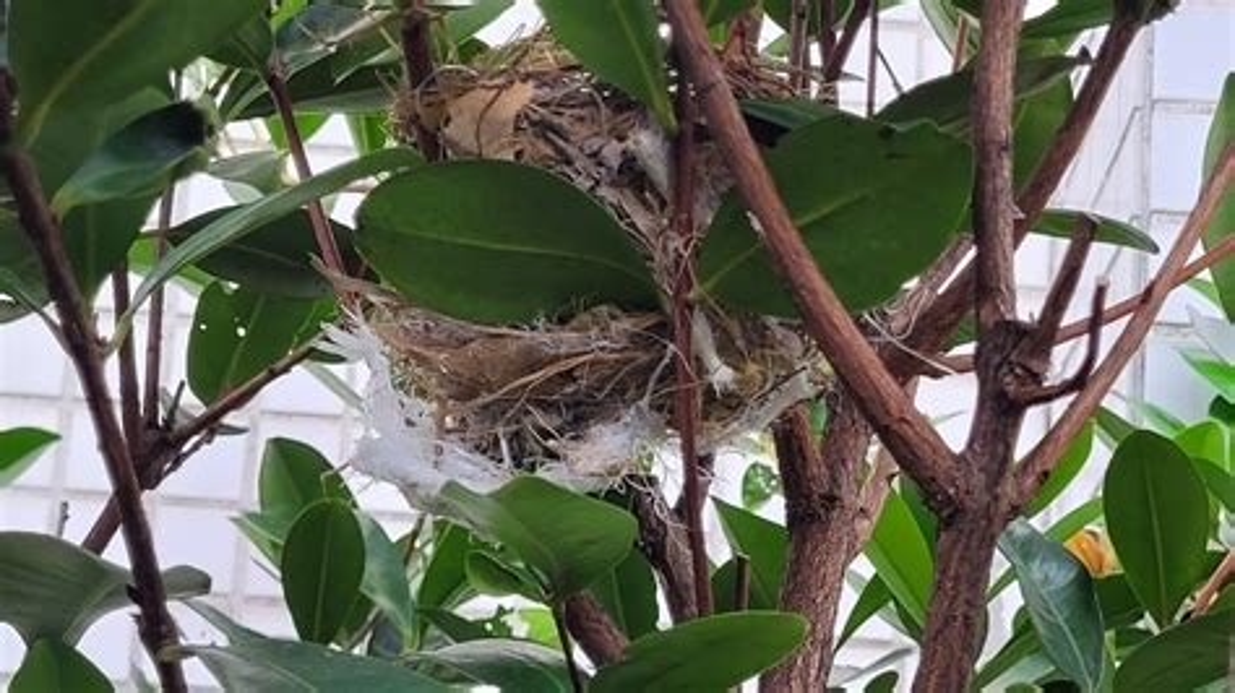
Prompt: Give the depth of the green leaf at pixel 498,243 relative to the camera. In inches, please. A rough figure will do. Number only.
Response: 25

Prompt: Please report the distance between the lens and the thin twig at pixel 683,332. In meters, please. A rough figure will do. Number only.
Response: 0.64

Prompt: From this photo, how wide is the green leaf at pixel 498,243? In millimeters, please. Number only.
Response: 37

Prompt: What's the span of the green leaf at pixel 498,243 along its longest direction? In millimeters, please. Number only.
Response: 69

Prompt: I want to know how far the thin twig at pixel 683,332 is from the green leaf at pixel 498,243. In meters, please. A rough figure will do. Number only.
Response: 0.05

